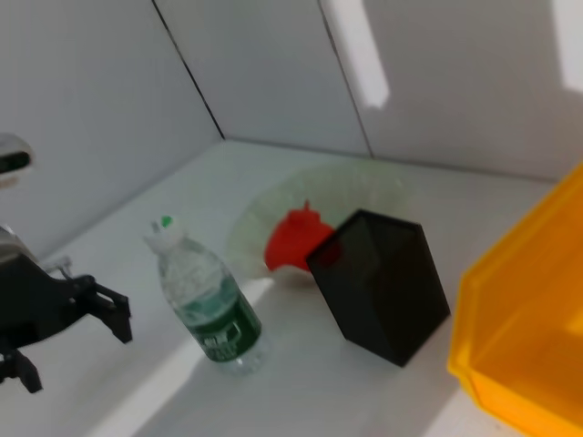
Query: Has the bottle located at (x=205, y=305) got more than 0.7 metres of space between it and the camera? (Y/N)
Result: N.
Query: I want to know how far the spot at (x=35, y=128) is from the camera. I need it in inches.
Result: 35.2 inches.
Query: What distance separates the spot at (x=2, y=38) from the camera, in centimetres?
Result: 83.7 centimetres.
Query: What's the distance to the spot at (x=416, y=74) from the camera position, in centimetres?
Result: 63.7 centimetres.
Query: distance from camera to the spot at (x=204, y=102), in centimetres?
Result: 105.8 centimetres.
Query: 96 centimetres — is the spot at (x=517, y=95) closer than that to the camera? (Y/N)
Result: Y.
